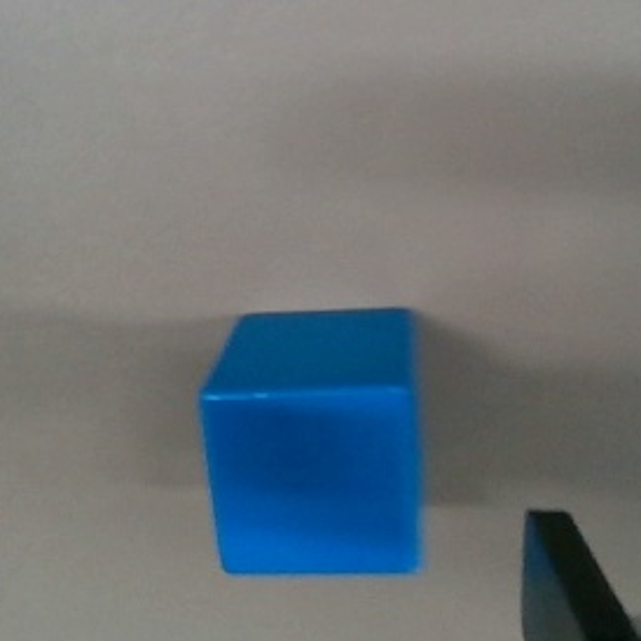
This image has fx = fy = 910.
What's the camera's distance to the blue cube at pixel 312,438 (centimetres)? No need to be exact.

21cm

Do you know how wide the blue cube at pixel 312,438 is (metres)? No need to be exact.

0.05m

